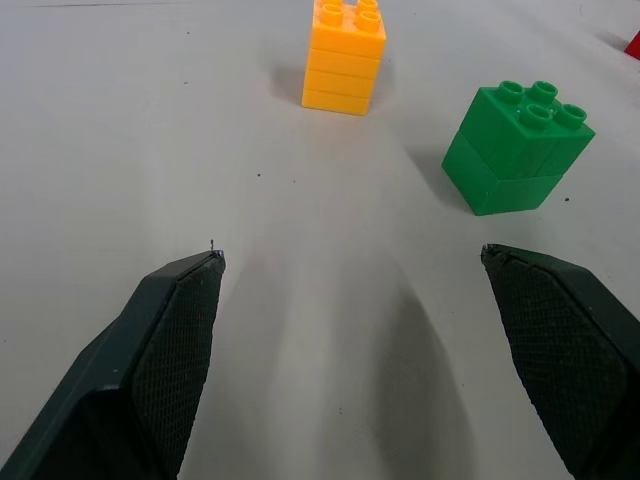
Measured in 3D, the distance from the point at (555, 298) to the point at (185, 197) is 11.5 cm.
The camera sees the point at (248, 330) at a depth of 10.9 cm.
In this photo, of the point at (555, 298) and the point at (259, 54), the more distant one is the point at (259, 54).
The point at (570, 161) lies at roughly 14.4 cm from the camera.
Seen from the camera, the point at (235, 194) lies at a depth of 14.3 cm.
